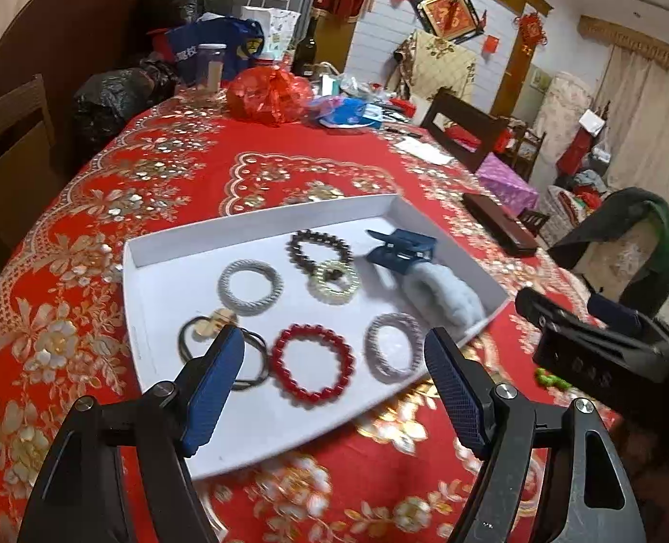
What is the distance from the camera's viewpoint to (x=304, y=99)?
645mm

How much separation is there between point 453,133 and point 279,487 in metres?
3.080

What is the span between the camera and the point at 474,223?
47.0cm

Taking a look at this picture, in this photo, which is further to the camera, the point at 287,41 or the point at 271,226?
the point at 287,41

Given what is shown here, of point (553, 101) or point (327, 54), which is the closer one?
point (327, 54)

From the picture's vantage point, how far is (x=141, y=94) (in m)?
0.647

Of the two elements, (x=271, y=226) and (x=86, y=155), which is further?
(x=86, y=155)

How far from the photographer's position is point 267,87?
0.589m

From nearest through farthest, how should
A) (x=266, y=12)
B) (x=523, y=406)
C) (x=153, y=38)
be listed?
(x=523, y=406), (x=266, y=12), (x=153, y=38)

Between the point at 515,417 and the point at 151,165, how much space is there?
512 millimetres

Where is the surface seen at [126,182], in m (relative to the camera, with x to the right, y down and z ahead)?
(-0.303, -0.127, 0.341)

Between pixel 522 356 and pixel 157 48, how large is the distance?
150.4 centimetres

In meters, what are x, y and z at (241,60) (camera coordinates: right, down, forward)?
(-0.276, -0.624, 0.687)

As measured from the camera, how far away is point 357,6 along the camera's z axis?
1.822 m

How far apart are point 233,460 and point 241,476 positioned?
1.2 centimetres

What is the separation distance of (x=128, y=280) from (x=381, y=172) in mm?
456

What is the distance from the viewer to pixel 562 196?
2114 mm

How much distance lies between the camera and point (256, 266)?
0.277m

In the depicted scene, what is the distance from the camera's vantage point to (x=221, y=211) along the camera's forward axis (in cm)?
33.7

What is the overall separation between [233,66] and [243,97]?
0.234 m

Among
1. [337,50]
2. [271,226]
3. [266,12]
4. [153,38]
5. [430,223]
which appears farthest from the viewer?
[337,50]

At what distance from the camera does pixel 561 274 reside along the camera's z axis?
0.429 metres

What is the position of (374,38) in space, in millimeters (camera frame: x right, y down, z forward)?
(375, -2146, 2110)
